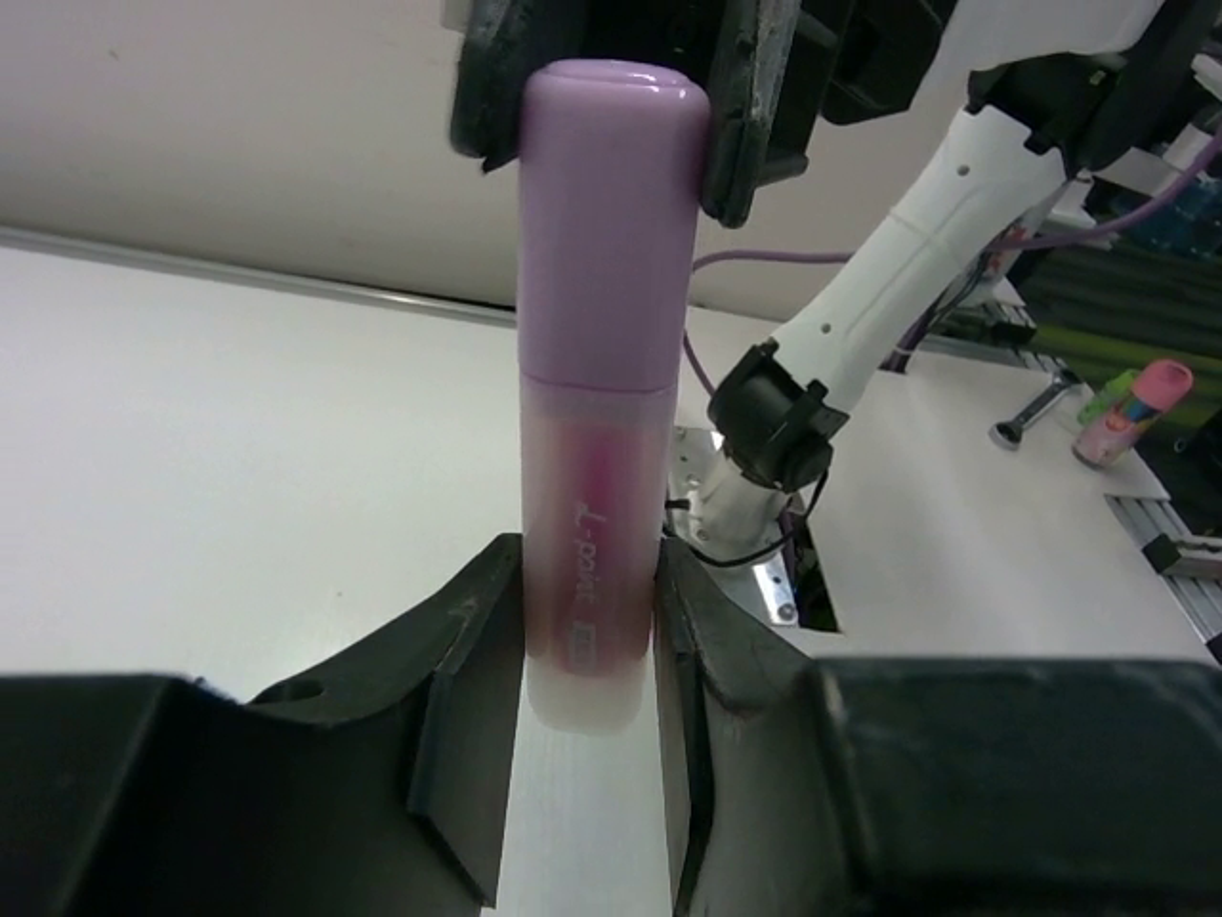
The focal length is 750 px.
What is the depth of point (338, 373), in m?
0.626
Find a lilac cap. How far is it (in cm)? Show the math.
Location: (613, 128)
Opposite edges: (592, 389), (620, 61)
Size in pixels = sqrt((620 - 592)**2 + (389 - 61)**2) = 329 px
Actual size ~ 4.0 cm
Distance = focal length * actual size / size in pixels = 750 * 4.0 / 329 = 9.1 cm
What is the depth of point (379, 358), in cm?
65.3
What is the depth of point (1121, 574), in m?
0.730
